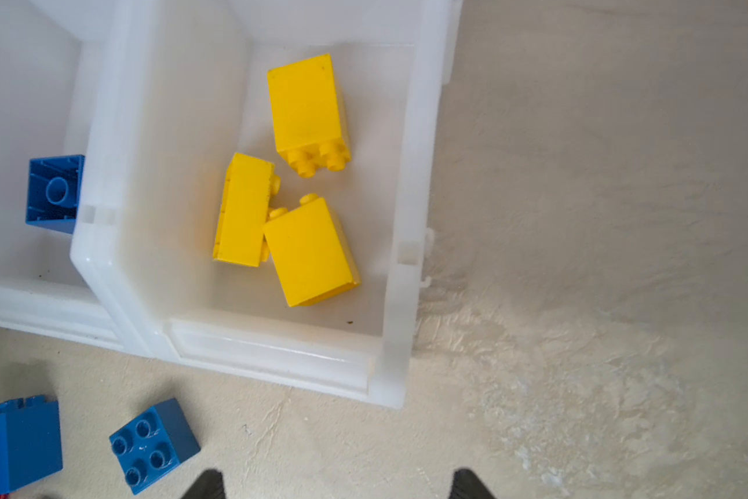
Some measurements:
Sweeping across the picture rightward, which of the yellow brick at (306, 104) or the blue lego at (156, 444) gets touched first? the blue lego
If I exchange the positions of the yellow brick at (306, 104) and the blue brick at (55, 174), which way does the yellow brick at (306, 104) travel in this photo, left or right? left
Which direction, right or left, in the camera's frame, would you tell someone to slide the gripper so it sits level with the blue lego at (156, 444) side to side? left
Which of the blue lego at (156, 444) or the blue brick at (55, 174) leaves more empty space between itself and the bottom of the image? the blue brick
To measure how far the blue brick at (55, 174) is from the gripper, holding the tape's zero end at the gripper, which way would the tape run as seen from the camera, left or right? left
